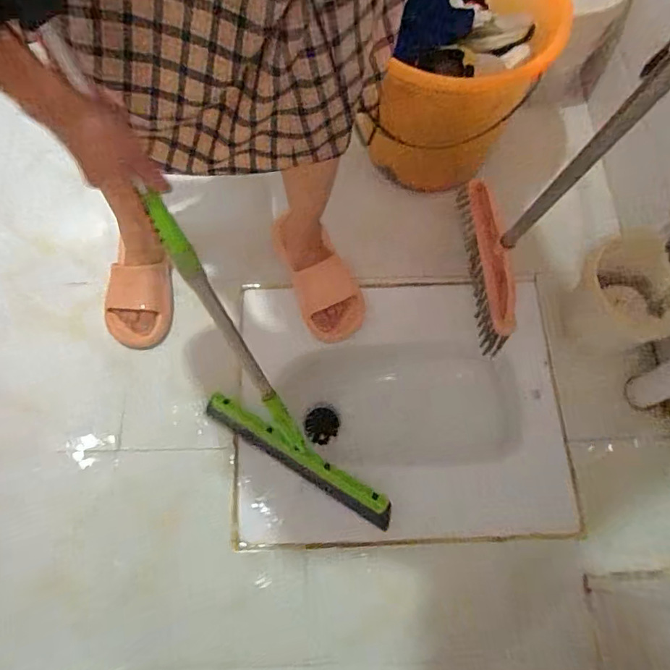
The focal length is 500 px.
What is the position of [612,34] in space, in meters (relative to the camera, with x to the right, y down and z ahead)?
(0.527, -0.571, 0.950)

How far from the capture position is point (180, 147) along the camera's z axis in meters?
0.645

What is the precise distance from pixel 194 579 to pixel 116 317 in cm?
43.3

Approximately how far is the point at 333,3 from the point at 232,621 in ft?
2.525

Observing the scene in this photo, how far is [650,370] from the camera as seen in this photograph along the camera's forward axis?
0.805 meters

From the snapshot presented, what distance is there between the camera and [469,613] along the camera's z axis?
76.4 centimetres

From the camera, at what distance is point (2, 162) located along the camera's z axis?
0.979 metres

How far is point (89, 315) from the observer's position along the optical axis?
0.923m

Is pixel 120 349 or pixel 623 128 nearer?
pixel 623 128

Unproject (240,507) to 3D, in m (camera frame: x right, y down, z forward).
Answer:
(-0.144, 0.263, 0.763)

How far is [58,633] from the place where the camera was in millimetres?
710

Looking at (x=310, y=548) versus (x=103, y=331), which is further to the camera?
(x=103, y=331)

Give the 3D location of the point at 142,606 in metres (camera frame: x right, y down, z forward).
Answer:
(-0.281, 0.396, 0.728)

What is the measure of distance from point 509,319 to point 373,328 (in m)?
0.281

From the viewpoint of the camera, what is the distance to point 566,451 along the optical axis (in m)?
0.794

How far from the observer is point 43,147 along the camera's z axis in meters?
0.992

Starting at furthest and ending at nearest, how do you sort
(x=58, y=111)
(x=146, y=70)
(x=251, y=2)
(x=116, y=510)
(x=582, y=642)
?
(x=116, y=510) → (x=582, y=642) → (x=146, y=70) → (x=251, y=2) → (x=58, y=111)

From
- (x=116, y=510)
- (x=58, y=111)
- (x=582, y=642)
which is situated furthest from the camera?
(x=116, y=510)

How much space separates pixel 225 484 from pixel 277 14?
24.70 inches

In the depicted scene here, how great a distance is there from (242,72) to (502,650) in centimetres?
83.8

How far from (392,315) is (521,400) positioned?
0.875ft

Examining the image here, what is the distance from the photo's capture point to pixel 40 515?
774 millimetres
